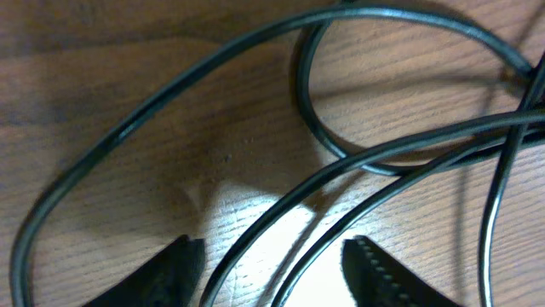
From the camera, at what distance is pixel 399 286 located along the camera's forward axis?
0.062 metres

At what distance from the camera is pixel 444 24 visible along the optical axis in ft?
0.317

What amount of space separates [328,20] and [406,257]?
4.24 inches

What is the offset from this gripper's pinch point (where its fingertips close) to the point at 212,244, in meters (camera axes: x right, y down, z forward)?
(-0.023, 0.001, 0.011)

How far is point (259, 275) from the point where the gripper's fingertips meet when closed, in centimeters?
2.6

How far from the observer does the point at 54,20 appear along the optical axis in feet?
0.252

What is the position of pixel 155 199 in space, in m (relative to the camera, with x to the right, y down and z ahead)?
(-0.042, 0.016, 0.097)

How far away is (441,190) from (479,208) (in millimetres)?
25

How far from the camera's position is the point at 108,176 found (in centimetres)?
9.2

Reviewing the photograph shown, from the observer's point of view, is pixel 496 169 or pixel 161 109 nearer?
pixel 161 109

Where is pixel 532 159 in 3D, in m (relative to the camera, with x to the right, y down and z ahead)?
(0.117, 0.002, 0.124)

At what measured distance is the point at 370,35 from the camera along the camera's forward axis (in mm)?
94

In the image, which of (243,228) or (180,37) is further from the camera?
(243,228)

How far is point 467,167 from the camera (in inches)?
4.66

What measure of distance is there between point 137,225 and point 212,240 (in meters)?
0.027

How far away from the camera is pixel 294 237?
11.2 centimetres

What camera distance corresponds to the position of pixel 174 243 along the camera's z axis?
0.084m

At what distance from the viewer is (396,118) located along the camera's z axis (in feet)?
0.346

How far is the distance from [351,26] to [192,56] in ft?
0.174

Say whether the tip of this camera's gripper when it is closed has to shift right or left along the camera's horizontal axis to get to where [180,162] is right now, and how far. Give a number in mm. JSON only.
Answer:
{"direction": "left", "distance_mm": 31}

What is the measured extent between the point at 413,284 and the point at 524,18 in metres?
0.110

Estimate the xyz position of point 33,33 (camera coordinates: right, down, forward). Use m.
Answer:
(-0.067, -0.034, 0.077)

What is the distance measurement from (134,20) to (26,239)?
8.1 centimetres

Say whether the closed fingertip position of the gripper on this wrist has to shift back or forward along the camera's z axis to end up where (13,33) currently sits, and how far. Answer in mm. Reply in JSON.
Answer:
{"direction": "back", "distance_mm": 19}
